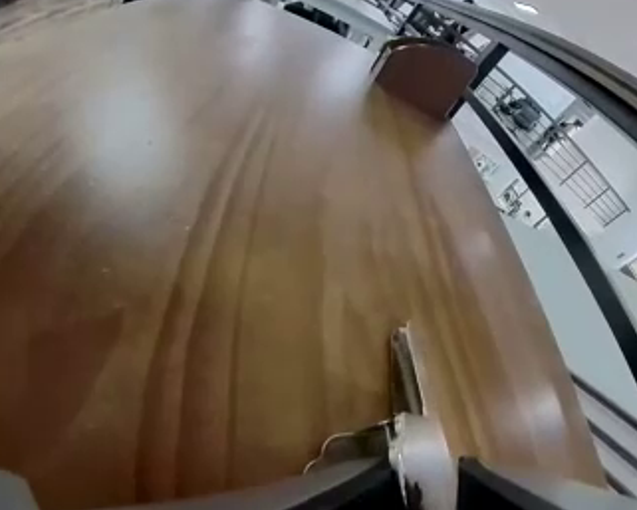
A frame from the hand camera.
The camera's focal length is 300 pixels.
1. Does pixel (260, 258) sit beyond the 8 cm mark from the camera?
Yes.
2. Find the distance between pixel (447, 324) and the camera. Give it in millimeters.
I'd say 196 mm.
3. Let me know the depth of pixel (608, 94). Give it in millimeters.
The camera is 302 mm from pixel (608, 94).
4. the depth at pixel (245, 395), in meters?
0.126 m.
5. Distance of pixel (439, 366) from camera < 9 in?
Yes.
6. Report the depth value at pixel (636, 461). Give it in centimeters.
I'd estimate 69.3 cm.
